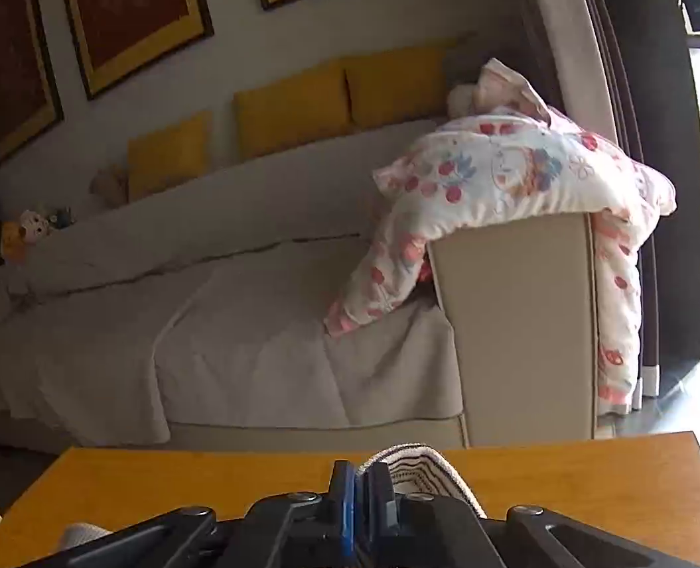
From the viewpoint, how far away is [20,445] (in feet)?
4.819

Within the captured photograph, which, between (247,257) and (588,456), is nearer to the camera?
(588,456)

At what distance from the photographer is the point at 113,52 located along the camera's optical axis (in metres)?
1.715

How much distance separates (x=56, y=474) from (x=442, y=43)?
4.412 ft

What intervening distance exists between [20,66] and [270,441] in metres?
2.268

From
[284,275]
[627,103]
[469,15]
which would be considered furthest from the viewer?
[469,15]

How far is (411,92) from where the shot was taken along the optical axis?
132.7 cm

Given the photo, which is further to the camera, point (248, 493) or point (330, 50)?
point (330, 50)

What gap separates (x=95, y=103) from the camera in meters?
1.824

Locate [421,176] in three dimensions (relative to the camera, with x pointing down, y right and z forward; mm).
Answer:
(-150, 97, 669)

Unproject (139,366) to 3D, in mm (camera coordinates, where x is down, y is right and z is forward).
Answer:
(166, -454, 991)

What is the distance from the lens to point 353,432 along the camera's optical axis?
842mm

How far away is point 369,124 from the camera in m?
1.409

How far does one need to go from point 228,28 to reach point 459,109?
3.079ft

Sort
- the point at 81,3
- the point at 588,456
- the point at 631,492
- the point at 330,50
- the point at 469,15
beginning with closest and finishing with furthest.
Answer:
the point at 631,492
the point at 588,456
the point at 469,15
the point at 330,50
the point at 81,3

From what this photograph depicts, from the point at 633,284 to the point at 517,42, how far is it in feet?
2.318

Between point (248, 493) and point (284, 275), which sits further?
point (284, 275)

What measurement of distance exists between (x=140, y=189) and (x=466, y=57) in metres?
1.265

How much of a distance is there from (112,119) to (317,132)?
97.9cm

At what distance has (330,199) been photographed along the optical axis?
1.434 meters

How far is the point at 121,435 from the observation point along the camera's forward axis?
3.557 ft

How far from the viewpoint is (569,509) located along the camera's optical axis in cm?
24.4

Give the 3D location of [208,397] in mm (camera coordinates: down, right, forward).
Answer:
(220, -282, 939)
